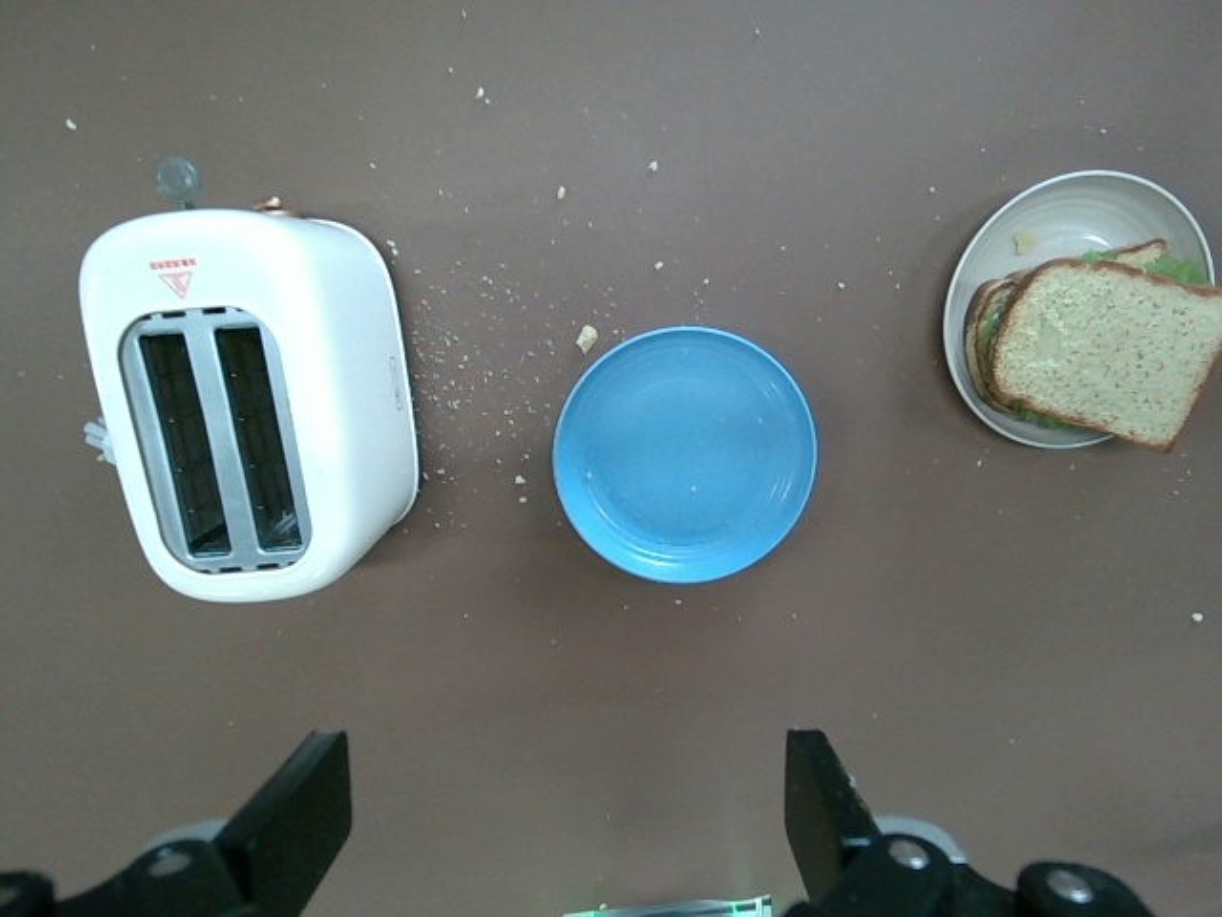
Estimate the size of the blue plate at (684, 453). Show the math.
True span ≈ 19.8 cm
Edges: (554, 454), (816, 454)
Span in the image = 816 - 554 = 262 px
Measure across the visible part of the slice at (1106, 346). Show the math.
True span ≈ 10.7 cm
Edges: (1084, 425), (1130, 267)
Span in the image = sqrt((1130 - 1084)^2 + (425 - 267)^2) = 165 px
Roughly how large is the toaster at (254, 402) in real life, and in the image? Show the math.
True span ≈ 21.5 cm
Edges: (222, 211), (287, 597)
Span in the image = sqrt((287 - 222)^2 + (597 - 211)^2) = 391 px
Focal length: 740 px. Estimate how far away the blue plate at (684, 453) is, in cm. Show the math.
Distance = focal length * true span / span in the image = 740 * 19.8 / 262 = 55.9 cm
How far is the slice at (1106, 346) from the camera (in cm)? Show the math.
Distance = focal length * true span / span in the image = 740 * 10.7 / 165 = 48.0 cm
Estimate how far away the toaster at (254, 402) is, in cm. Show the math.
Distance = focal length * true span / span in the image = 740 * 21.5 / 391 = 40.7 cm
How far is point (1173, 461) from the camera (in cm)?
58.8
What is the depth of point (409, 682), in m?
0.626
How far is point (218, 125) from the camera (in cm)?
51.6
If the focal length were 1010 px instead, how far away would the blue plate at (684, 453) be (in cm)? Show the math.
Distance = focal length * true span / span in the image = 1010 * 19.8 / 262 = 76.3 cm
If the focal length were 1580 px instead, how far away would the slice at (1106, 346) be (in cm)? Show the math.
Distance = focal length * true span / span in the image = 1580 * 10.7 / 165 = 102.5 cm
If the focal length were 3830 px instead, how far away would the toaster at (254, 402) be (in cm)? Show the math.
Distance = focal length * true span / span in the image = 3830 * 21.5 / 391 = 210.6 cm
